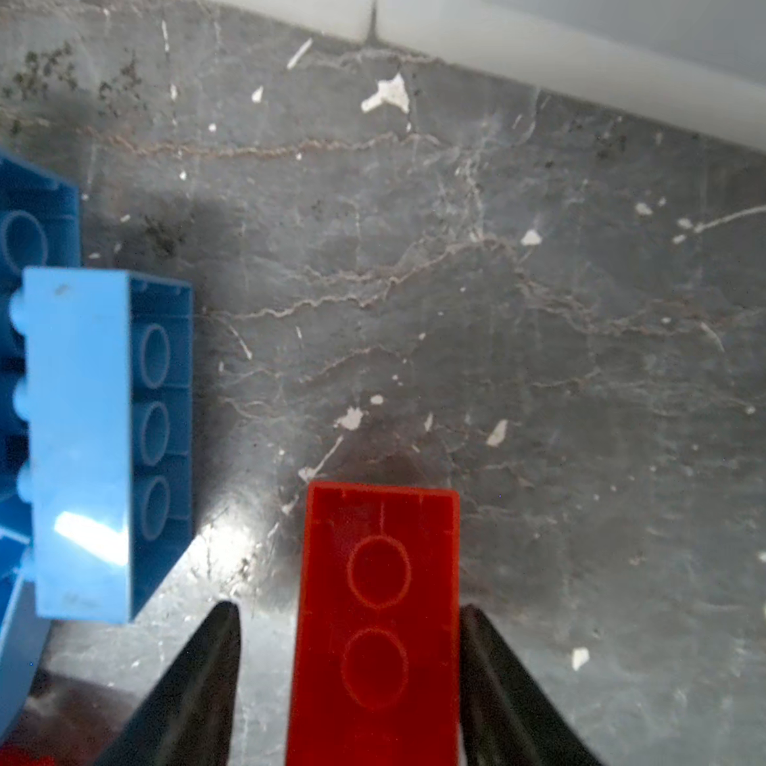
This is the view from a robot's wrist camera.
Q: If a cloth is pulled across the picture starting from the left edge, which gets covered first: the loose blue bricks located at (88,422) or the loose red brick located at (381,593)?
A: the loose blue bricks
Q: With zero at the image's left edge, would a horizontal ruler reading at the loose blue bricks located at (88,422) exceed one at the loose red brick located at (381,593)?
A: no
